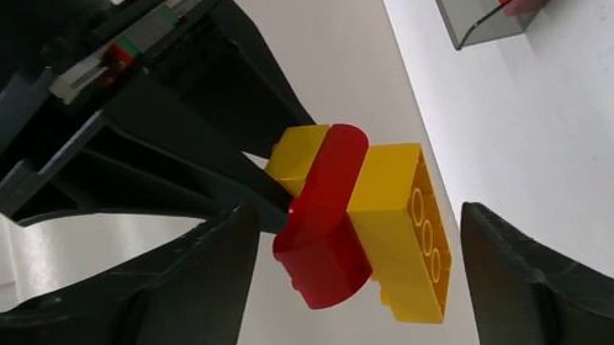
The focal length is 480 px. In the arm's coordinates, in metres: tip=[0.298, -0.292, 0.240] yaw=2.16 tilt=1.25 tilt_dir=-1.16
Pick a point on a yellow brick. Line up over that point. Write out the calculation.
Yellow brick: pixel (393, 212)
Where the gripper would land: (355, 213)
Offset right in the image ≈ 0.005 m
Offset up in the image ≈ 0.002 m
Image right, in the arm's axes = (cos(yaw), sin(yaw)) = (cos(2.16), sin(2.16)) = (-0.556, 0.831)
Image up, in the arm's axes = (-sin(yaw), cos(yaw)) = (-0.831, -0.556)
Move = offset right × image right + offset up × image up = 0.005 × (-0.556, 0.831) + 0.002 × (-0.831, -0.556) = (-0.004, 0.003) m
Target = tip + move = (0.298, -0.292) + (-0.004, 0.003) = (0.294, -0.289) m
Distance to move = √((-0.004)² + 0.003²) = 0.005 m
Lined up already (within 0.02 m)? 0.005 < 0.02, so yes
